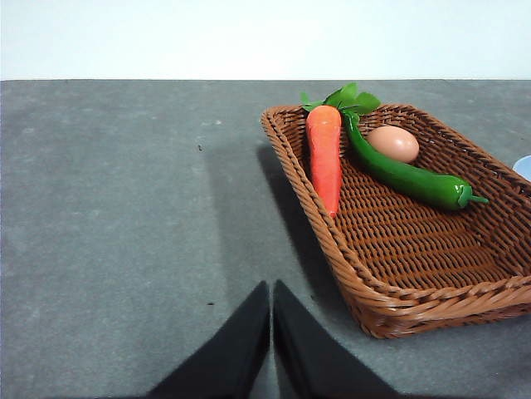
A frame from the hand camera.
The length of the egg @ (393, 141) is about 57 mm.
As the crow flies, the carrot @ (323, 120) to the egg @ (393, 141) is 85 mm.
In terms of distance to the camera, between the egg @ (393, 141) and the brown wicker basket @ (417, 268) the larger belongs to the egg.
